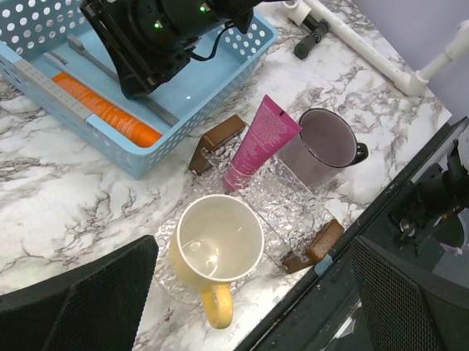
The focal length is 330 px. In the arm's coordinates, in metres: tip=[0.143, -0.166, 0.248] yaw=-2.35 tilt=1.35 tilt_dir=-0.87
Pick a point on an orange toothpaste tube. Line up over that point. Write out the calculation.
Orange toothpaste tube: at (141, 134)
Going straight down, the gripper lands at: (174, 310)
Gap right in the picture ≈ -0.067 m
Gap up in the picture ≈ 0.191 m
Picture right, in the arm's axes = (cos(yaw), sin(yaw)) = (cos(-2.35), sin(-2.35)) = (-0.703, -0.711)
Picture up, in the arm's axes = (-sin(yaw), cos(yaw)) = (0.711, -0.703)
Move = gap right * picture right + gap up * picture up = -0.067 * (-0.703, -0.711) + 0.191 * (0.711, -0.703) = (0.183, -0.087) m
New position = tip + move = (0.143, -0.166) + (0.183, -0.087) = (0.326, -0.253) m
Distance to move = sqrt(0.183^2 + (-0.087)^2) = 0.203 m
Lined up before moving (within 0.02 m)? 0.203 >= 0.02, so no
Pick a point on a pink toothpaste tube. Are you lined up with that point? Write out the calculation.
Pink toothpaste tube: at (273, 127)
Going straight down, the gripper lands at: (174, 310)
Gap right in the picture ≈ 0.052 m
Gap up in the picture ≈ 0.151 m
Picture right, in the arm's axes = (cos(yaw), sin(yaw)) = (cos(-2.35), sin(-2.35)) = (-0.703, -0.711)
Picture up, in the arm's axes = (-sin(yaw), cos(yaw)) = (0.711, -0.703)
Move = gap right * picture right + gap up * picture up = 0.052 * (-0.703, -0.711) + 0.151 * (0.711, -0.703) = (0.071, -0.143) m
New position = tip + move = (0.143, -0.166) + (0.071, -0.143) = (0.214, -0.309) m
Distance to move = sqrt(0.071^2 + (-0.143)^2) = 0.160 m
Lined up (within 0.02 m)? 0.160 >= 0.02, so no
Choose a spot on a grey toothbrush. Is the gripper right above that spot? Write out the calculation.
Grey toothbrush: at (166, 116)
Going straight down, the gripper lands at: (174, 310)
Gap right in the picture ≈ -0.042 m
Gap up in the picture ≈ 0.239 m
Picture right, in the arm's axes = (cos(yaw), sin(yaw)) = (cos(-2.35), sin(-2.35)) = (-0.703, -0.711)
Picture up, in the arm's axes = (-sin(yaw), cos(yaw)) = (0.711, -0.703)
Move = gap right * picture right + gap up * picture up = -0.042 * (-0.703, -0.711) + 0.239 * (0.711, -0.703) = (0.199, -0.138) m
New position = tip + move = (0.143, -0.166) + (0.199, -0.138) = (0.342, -0.304) m
Distance to move = sqrt(0.199^2 + (-0.138)^2) = 0.242 m
Lined up (within 0.02 m)? 0.242 >= 0.02, so no
